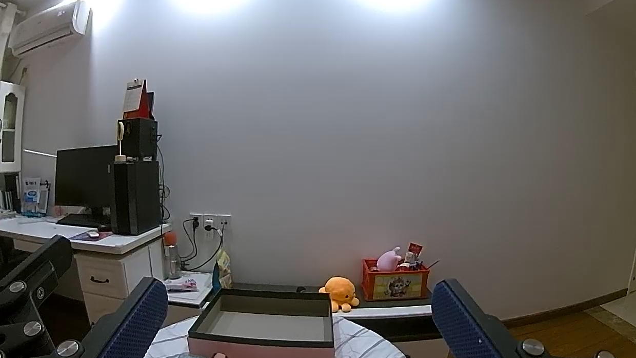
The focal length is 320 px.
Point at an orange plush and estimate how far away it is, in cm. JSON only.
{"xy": [341, 291], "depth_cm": 141.0}
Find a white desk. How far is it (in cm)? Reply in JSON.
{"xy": [114, 244], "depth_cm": 121.6}
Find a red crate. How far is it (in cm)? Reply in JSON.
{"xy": [395, 283], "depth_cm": 148.0}
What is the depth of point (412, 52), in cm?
160.0
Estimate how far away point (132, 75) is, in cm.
168.4
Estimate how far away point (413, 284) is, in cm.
147.6
